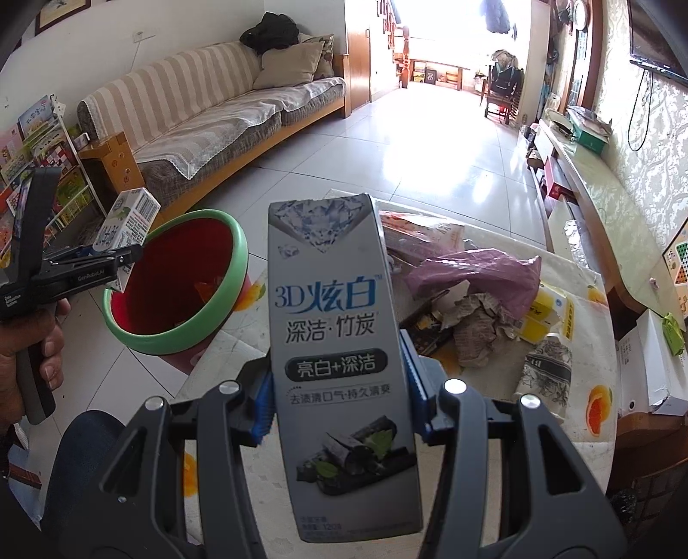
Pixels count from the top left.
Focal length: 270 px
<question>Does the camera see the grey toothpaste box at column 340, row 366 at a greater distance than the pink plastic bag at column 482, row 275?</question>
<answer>No</answer>
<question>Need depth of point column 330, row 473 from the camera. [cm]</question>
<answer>7 centimetres</answer>
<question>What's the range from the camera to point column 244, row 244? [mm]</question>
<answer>329 millimetres</answer>
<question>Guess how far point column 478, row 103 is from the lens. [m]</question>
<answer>2.72 metres</answer>
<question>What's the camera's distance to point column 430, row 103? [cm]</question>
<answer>245 centimetres</answer>
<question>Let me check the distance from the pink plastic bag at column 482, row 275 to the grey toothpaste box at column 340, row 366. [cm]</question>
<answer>20 centimetres</answer>
